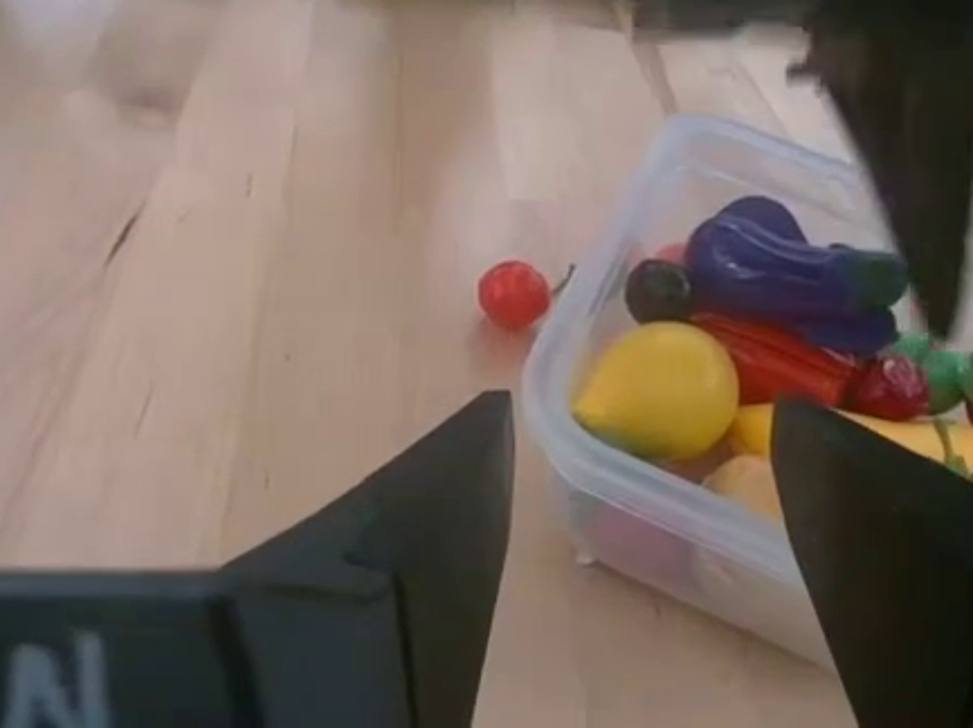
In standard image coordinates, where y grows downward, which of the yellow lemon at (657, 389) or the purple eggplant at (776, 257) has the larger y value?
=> the yellow lemon
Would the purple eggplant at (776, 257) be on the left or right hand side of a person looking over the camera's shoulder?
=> right
